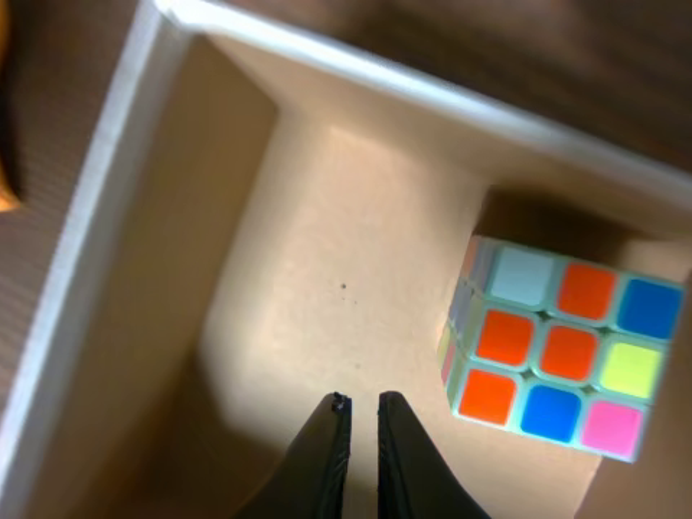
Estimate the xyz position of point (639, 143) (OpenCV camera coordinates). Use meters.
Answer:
(0.119, -0.047, 0.184)

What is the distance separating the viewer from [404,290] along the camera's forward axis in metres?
0.197

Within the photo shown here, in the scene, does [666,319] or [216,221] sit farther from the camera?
[216,221]

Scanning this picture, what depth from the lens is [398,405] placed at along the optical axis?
0.087 metres

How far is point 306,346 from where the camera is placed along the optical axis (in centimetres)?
20.4

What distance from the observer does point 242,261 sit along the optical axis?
205 millimetres

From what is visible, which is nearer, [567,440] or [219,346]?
[567,440]

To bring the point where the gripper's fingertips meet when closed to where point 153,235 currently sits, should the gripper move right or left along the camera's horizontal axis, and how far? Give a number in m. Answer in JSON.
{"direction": "left", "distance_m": 0.060}

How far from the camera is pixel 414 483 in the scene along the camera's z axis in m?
0.063

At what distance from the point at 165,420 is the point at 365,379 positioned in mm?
92

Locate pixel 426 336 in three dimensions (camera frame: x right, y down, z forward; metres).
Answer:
(0.034, 0.033, 0.198)

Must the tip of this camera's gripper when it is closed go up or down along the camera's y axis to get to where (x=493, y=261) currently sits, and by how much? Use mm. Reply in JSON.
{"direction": "up", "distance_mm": 34}

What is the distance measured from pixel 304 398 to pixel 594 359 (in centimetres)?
12.0

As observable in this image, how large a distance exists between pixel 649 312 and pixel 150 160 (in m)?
0.144

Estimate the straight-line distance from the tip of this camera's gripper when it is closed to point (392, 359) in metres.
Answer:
0.107

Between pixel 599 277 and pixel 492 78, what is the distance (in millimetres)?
98

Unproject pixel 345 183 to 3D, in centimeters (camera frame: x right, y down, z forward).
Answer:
(0.0, -3.2, 19.6)

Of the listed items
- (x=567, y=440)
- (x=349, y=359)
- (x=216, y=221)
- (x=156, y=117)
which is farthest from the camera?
(x=349, y=359)

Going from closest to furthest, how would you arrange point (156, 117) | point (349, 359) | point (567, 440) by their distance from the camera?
point (156, 117) < point (567, 440) < point (349, 359)

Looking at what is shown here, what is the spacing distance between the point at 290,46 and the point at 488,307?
0.287ft

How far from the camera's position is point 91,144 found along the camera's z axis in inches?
8.29

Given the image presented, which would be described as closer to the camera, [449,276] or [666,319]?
[666,319]

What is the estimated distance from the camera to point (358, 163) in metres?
0.195

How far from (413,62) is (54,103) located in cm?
15.9

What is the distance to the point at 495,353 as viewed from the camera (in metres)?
0.137

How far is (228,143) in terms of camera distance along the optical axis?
160 mm

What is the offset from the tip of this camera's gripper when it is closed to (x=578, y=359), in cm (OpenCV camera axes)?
(6.5, -0.5, 4.0)
